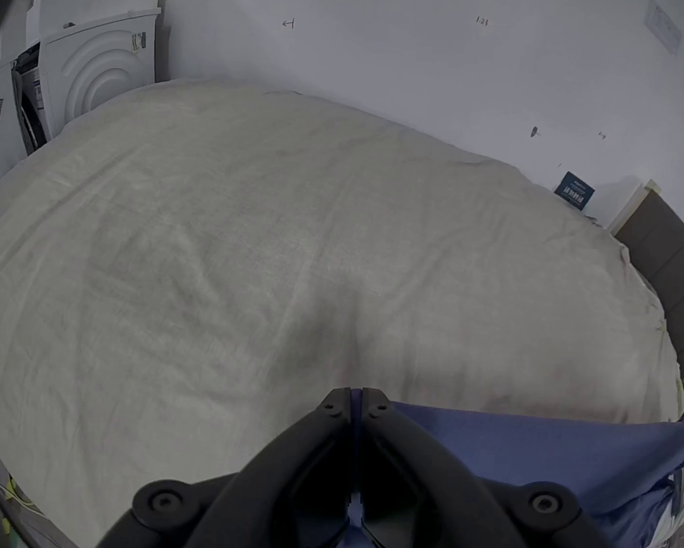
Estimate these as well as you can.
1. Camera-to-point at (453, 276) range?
Around 37.4 cm
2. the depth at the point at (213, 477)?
Around 16.9 cm
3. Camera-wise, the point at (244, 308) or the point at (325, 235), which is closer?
The point at (244, 308)
